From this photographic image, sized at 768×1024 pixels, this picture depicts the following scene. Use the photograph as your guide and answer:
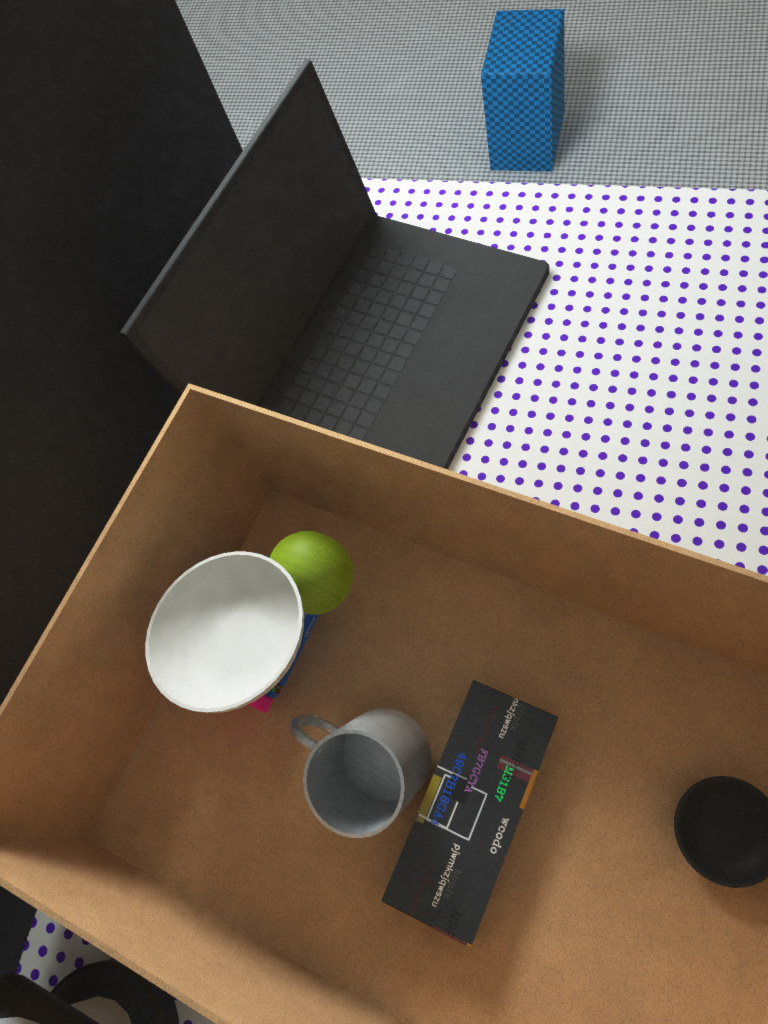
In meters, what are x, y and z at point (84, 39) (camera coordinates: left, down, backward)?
(0.276, -0.436, -0.753)

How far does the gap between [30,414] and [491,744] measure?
51.2 cm

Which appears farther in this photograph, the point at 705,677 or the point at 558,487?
the point at 558,487

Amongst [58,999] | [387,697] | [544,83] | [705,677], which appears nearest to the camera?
[58,999]

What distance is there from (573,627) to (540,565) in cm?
9.1

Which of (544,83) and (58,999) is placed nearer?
(58,999)

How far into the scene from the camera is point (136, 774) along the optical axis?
0.805 metres

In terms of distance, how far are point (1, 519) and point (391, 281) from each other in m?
0.503

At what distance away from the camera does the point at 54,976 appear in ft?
2.462

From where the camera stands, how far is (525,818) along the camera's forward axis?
720 millimetres

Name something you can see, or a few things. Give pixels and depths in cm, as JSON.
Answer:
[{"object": "laptop", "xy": [332, 296], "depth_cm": 97.2}, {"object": "mug", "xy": [363, 769], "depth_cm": 75.2}]

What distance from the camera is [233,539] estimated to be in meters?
0.856

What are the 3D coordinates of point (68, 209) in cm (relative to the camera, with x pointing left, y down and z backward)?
(29.5, -28.3, -76.4)

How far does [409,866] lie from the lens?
0.684m

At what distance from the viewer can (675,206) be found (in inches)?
36.95

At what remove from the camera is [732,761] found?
70.5 centimetres

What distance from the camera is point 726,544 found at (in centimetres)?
78.0

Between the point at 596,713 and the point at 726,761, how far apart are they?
11.4cm
